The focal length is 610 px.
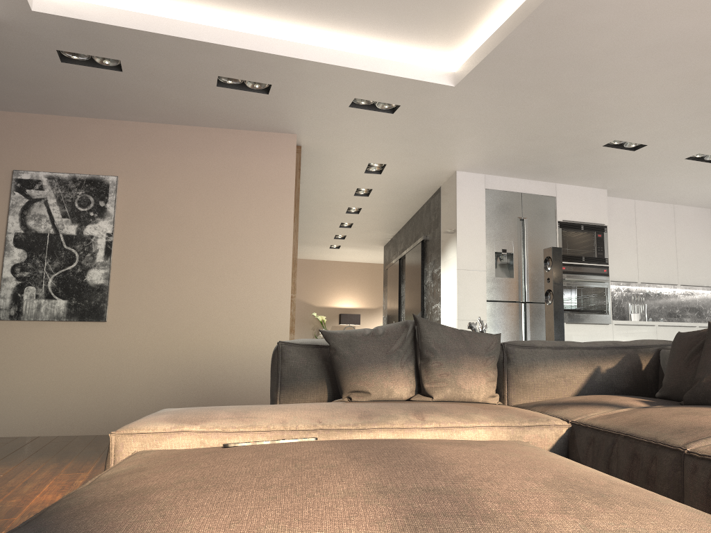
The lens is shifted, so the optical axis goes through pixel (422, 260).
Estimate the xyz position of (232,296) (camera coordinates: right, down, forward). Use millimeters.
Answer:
(-1549, 296, 4986)

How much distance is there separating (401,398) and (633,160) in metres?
4.30

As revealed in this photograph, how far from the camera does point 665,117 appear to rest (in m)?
4.88

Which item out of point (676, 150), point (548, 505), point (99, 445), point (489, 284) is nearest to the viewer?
point (548, 505)

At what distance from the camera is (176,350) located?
15.9 ft

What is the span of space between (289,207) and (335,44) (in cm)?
157

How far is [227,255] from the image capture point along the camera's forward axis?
5.03 metres

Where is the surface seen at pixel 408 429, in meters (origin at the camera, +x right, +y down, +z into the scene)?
(-0.05, 0.58, 2.09)

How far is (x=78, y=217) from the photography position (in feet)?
15.7

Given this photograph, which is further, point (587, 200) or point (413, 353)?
point (587, 200)

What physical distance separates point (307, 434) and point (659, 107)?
3.87m

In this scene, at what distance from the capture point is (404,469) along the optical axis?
1.00m

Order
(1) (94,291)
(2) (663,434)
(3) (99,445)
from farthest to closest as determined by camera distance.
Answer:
(1) (94,291), (3) (99,445), (2) (663,434)

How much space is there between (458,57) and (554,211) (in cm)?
284

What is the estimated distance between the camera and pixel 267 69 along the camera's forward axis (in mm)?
4083

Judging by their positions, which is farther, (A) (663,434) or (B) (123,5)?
(B) (123,5)

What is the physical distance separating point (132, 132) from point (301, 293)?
744cm

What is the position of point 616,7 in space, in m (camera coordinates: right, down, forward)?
(1.06, -1.38, 3.34)

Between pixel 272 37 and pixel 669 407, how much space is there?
330 cm

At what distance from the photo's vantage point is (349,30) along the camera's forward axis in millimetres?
3954

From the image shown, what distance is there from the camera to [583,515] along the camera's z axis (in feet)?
2.73

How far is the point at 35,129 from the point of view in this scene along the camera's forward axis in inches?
191

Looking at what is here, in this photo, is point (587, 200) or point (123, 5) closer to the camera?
point (123, 5)
